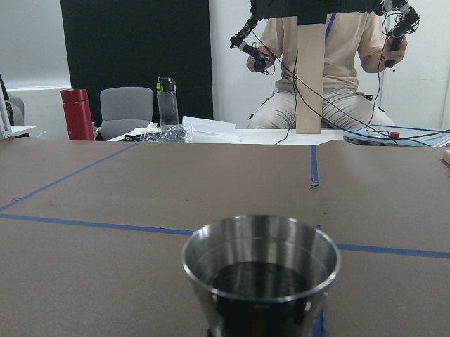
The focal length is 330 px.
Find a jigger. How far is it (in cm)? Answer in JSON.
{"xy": [261, 272], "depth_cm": 11.8}
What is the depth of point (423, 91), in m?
2.33
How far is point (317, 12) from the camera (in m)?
1.14
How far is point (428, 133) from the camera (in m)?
1.07
